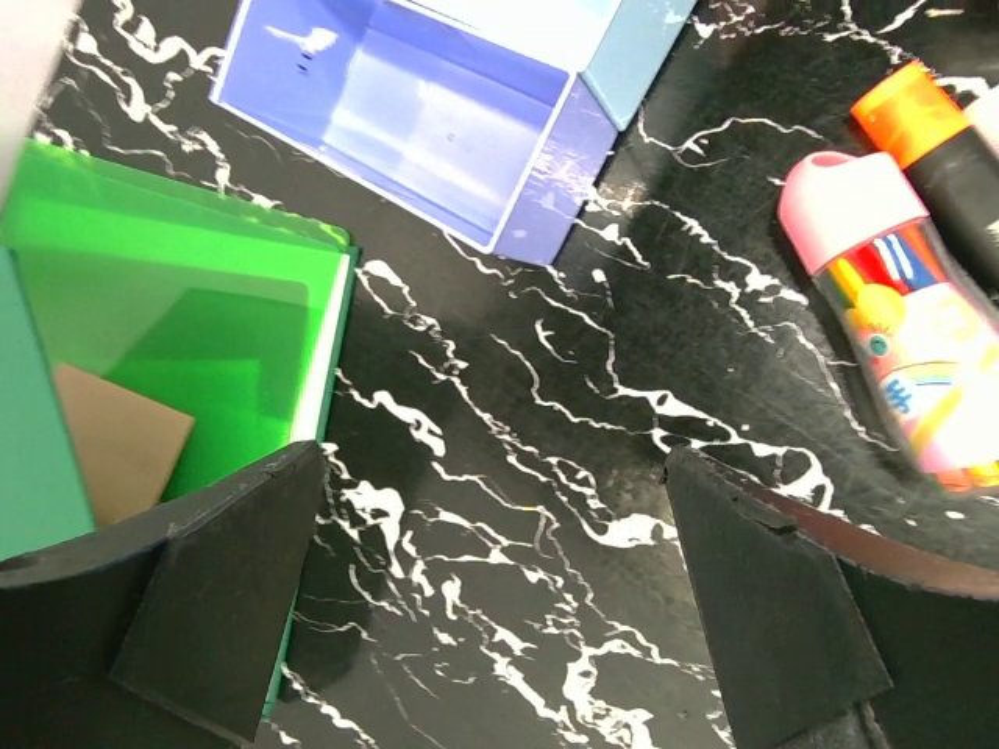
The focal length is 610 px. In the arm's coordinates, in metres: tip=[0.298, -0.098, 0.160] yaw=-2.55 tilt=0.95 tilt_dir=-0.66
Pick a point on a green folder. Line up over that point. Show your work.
Green folder: pixel (195, 297)
Where the gripper would land: (624, 428)
Error right in the image ≈ -0.272 m
Error up in the image ≈ 0.073 m
Image right, in the arm's axes = (cos(yaw), sin(yaw)) = (cos(-2.55), sin(-2.55)) = (-0.830, -0.558)
Image up, in the arm's axes = (-sin(yaw), cos(yaw)) = (0.558, -0.830)
Move = error right · image right + error up · image up = -0.272 · (-0.830, -0.558) + 0.073 · (0.558, -0.830) = (0.266, 0.091) m
Target = tip + move = (0.298, -0.098) + (0.266, 0.091) = (0.564, -0.007) m
Distance to move = √(0.266² + 0.091²) = 0.281 m
Lined up already (within 0.02 m)? 0.281 ≥ 0.02, so no
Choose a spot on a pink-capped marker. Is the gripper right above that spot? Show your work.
Pink-capped marker: pixel (924, 342)
Where the gripper would land: (624, 428)
Error right in the image ≈ 0.112 m
Error up in the image ≈ 0.036 m
Image right, in the arm's axes = (cos(yaw), sin(yaw)) = (cos(-2.55), sin(-2.55)) = (-0.830, -0.558)
Image up, in the arm's axes = (-sin(yaw), cos(yaw)) = (0.558, -0.830)
Move = error right · image right + error up · image up = 0.112 · (-0.830, -0.558) + 0.036 · (0.558, -0.830) = (-0.073, -0.092) m
Target = tip + move = (0.298, -0.098) + (-0.073, -0.092) = (0.225, -0.190) m
Distance to move = √((-0.073)² + (-0.092)²) = 0.117 m
Lined up (within 0.02 m)? 0.117 ≥ 0.02, so no
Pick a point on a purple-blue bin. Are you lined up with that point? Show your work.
Purple-blue bin: pixel (487, 139)
Where the gripper would land: (624, 428)
Error right in the image ≈ -0.069 m
Error up in the image ≈ 0.144 m
Image right, in the arm's axes = (cos(yaw), sin(yaw)) = (cos(-2.55), sin(-2.55)) = (-0.830, -0.558)
Image up, in the arm's axes = (-sin(yaw), cos(yaw)) = (0.558, -0.830)
Move = error right · image right + error up · image up = -0.069 · (-0.830, -0.558) + 0.144 · (0.558, -0.830) = (0.138, -0.081) m
Target = tip + move = (0.298, -0.098) + (0.138, -0.081) = (0.436, -0.179) m
Distance to move = √(0.138² + (-0.081)²) = 0.160 m
Lined up (within 0.02 m)? 0.160 ≥ 0.02, so no
